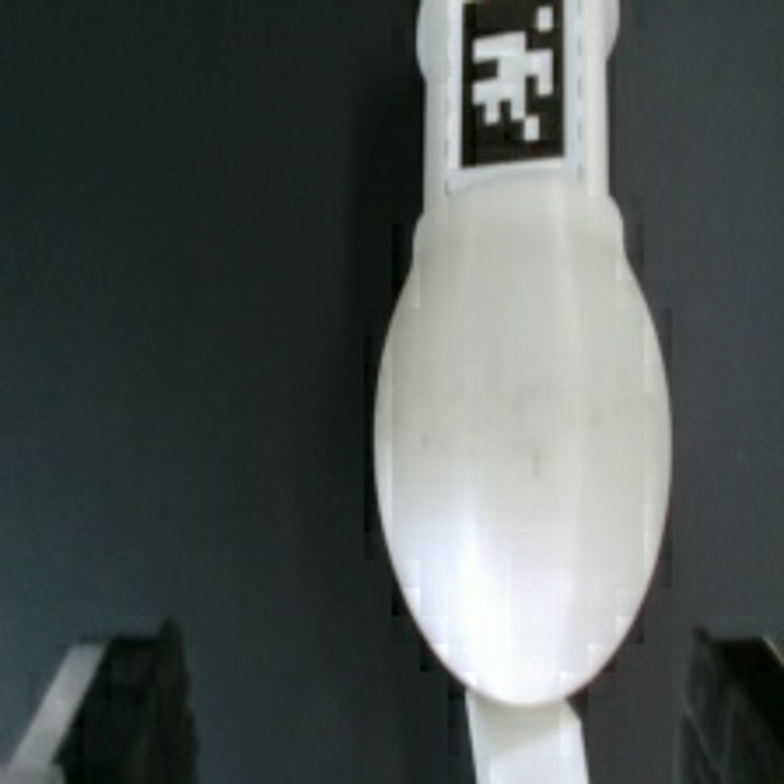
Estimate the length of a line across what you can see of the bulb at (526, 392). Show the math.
Real span ≈ 5.3 cm
Edges: (379, 392), (666, 392)
Apparent span = 666 − 379 = 287 px
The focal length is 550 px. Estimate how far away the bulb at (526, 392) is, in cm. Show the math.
Depth = focal length × real span / apparent span = 550 × 5.3 / 287 = 10.2 cm
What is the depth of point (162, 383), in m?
0.147
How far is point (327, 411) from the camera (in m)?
0.149
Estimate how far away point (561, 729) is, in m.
0.119
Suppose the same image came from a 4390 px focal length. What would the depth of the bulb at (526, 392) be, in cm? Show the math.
Depth = focal length × real span / apparent span = 4390 × 5.3 / 287 = 81.1 cm
